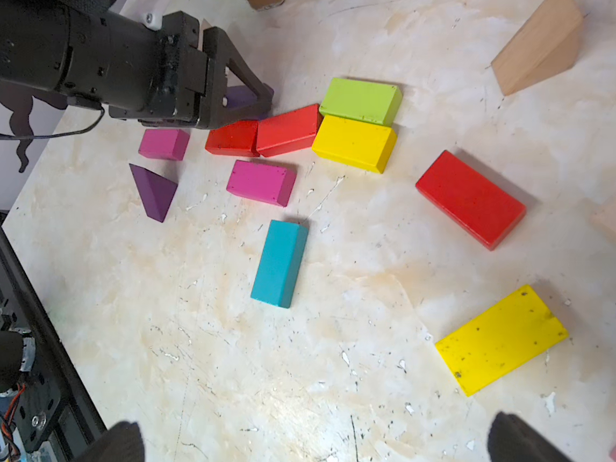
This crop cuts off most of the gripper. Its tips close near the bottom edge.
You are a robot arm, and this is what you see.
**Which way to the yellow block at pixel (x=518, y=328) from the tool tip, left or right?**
right

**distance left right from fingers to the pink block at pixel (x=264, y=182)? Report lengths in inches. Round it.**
left: 2 in

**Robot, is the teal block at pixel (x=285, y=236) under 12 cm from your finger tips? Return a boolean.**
false

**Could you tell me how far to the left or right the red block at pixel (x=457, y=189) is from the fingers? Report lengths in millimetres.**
right: 90 mm

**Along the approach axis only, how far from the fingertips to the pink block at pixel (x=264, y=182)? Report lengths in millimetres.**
230 mm

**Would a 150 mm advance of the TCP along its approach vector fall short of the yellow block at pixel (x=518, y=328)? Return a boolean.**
false

